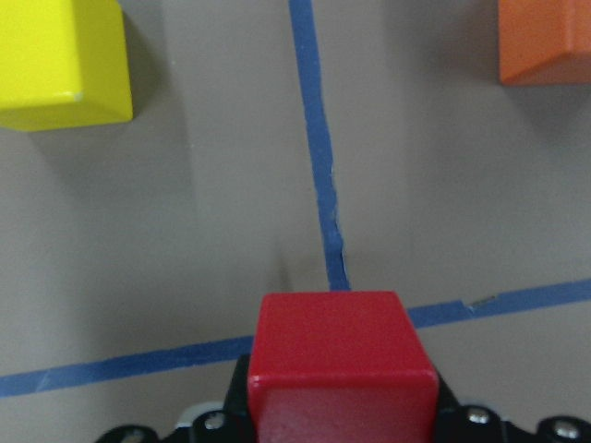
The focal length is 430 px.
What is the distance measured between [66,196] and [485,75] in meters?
0.191

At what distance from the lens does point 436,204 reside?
0.191m

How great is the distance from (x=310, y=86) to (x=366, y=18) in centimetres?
3.7

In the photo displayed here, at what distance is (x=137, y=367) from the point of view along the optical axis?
19.4 centimetres

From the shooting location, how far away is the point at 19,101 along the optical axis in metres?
0.137

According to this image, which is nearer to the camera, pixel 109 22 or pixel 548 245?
pixel 109 22

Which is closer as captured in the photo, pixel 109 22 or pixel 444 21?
pixel 109 22

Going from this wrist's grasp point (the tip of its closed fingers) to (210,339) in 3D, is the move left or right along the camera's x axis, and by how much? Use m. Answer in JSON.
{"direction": "left", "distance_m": 0.052}

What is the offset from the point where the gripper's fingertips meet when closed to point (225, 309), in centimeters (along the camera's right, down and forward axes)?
(-4.5, -1.9, 3.2)

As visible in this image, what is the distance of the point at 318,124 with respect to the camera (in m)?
0.187

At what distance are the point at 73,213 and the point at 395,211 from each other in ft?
0.466

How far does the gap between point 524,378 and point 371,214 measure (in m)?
0.105

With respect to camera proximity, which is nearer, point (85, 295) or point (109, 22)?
point (109, 22)

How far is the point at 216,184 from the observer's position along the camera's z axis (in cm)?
18.8

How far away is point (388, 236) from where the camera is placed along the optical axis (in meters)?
0.192

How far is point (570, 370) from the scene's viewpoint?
19.8 centimetres

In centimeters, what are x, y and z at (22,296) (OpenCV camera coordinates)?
(-12.3, 3.3, 19.0)

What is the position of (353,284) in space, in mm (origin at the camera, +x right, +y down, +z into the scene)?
(25, 28, 193)

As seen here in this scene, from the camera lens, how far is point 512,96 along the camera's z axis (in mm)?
188

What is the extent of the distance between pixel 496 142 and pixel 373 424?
5.24 inches

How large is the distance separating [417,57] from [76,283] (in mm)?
180

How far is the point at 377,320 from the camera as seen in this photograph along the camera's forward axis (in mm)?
141

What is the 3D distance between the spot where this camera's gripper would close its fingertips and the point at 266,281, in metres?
0.052

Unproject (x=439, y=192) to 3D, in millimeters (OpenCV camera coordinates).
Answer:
(63, -14, 191)

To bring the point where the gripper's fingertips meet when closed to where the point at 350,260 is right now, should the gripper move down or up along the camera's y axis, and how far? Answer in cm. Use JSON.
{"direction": "up", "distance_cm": 4.1}
